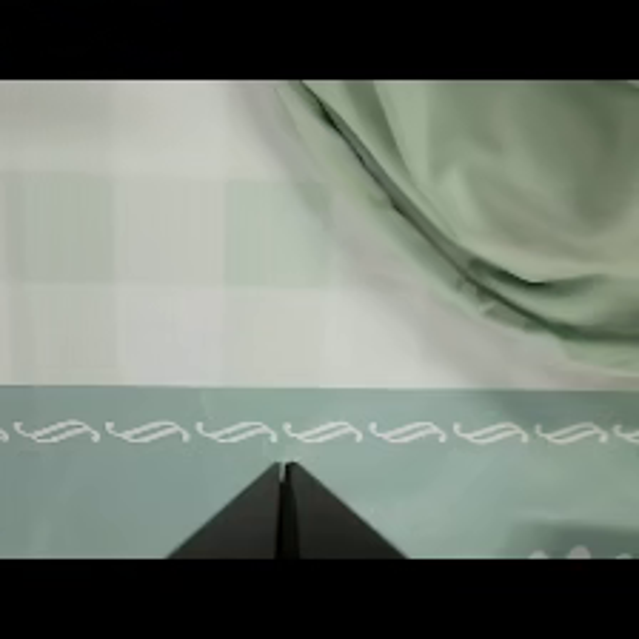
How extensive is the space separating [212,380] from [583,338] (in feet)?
0.511

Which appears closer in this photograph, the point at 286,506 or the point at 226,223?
the point at 286,506

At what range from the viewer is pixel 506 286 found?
0.262 meters

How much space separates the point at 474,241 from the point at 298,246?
0.223 ft

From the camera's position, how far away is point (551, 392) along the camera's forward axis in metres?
0.285

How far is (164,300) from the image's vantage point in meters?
0.259

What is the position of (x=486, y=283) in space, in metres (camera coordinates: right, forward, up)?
(0.084, 0.262, 0.029)

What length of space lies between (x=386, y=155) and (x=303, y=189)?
0.034m

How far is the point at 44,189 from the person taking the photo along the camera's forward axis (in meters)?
0.244

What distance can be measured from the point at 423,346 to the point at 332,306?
0.141 feet

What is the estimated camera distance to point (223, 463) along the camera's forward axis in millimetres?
278

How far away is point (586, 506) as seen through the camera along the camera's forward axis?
302 mm

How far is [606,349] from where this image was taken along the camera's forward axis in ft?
0.893

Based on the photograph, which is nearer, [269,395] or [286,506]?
[286,506]

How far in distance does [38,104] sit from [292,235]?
0.341 feet

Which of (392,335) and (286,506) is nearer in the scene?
(286,506)

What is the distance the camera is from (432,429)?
28.4 cm

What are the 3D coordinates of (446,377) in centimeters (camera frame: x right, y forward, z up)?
(7.2, 27.9, -1.0)

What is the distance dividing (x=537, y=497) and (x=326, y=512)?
0.595ft

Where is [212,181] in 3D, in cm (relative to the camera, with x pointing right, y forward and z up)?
(-2.5, 25.0, 6.7)

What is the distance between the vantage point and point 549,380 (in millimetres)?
284
